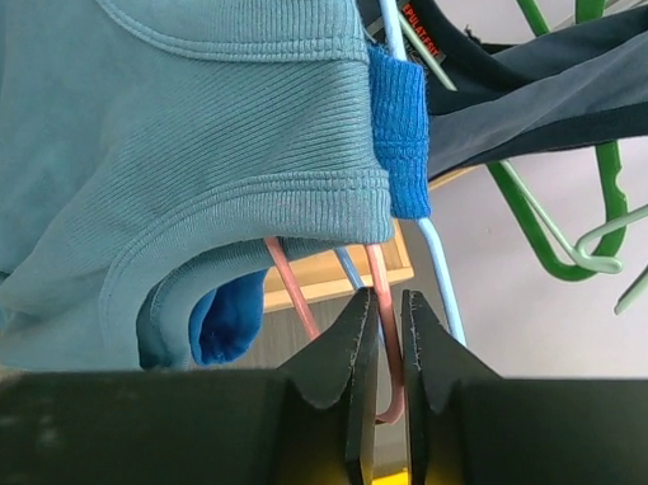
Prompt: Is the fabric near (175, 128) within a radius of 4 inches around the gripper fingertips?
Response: Yes

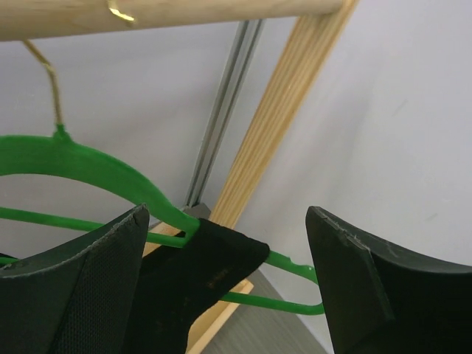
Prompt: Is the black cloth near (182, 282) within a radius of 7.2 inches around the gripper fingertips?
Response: Yes

